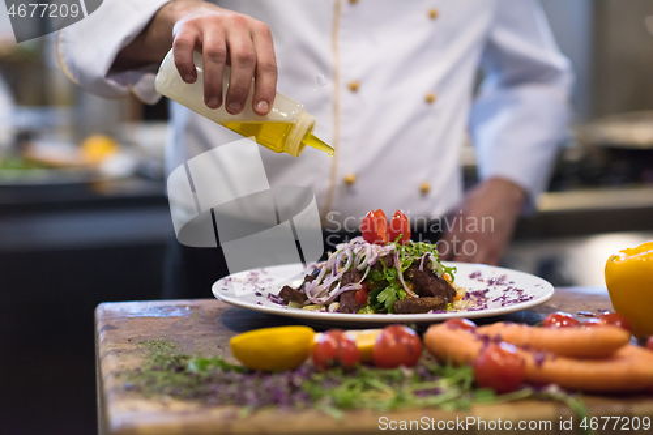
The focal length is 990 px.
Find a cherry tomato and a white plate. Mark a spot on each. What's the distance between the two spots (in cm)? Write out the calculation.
Cherry tomato: pixel (336, 350), depth: about 72.4 cm
White plate: pixel (470, 277), depth: about 102.2 cm
Difference across the image: about 14.7 cm
Depth difference = 102.2 - 72.4 = 29.8 cm
Straight-line distance = sqrt(difference across the image^2 + depth difference^2) = sqrt(14.7^2 + 29.8^2) = 33.2 cm
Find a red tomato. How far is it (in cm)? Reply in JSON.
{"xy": [499, 369], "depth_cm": 68.1}
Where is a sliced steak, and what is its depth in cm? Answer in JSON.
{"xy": [419, 305], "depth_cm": 84.2}
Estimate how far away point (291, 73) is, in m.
1.213
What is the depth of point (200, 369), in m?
0.738
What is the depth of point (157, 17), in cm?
98.1
